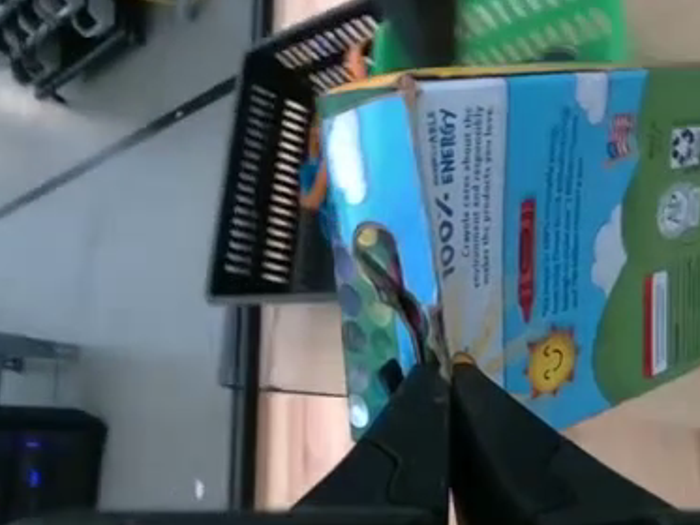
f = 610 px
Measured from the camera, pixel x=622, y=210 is 0.138 m away.
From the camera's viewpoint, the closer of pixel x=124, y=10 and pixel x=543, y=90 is pixel x=543, y=90.
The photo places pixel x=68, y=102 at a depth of 3.405 m.
